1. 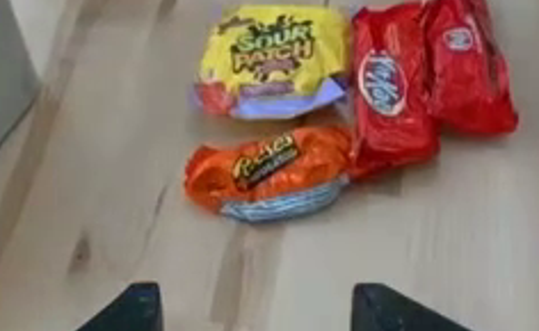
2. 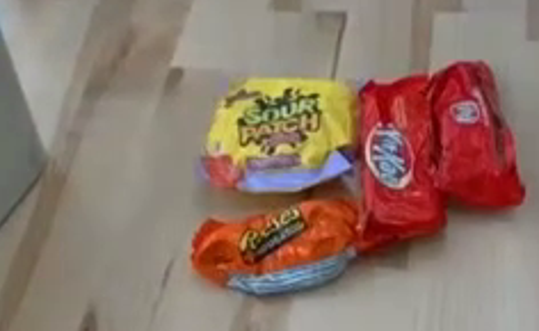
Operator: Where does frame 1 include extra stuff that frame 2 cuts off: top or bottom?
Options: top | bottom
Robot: bottom
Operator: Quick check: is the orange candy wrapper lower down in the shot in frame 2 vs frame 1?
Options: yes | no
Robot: yes
